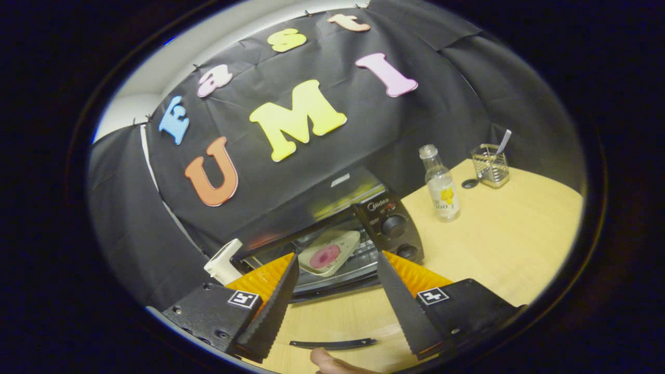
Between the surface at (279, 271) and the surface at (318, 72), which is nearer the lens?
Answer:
Of the surface at (318, 72) and the surface at (279, 271), the one in front from the camera's view is the surface at (279, 271).
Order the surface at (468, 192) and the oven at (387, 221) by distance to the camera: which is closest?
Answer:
For the surface at (468, 192) versus the oven at (387, 221), closer to the camera is the oven at (387, 221).
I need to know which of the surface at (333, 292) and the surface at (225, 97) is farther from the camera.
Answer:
Checking the surface at (333, 292) against the surface at (225, 97), the farther from the camera turns out to be the surface at (225, 97).
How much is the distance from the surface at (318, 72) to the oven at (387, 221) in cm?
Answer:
The vector from the surface at (318, 72) to the oven at (387, 221) has a length of 73.8cm.
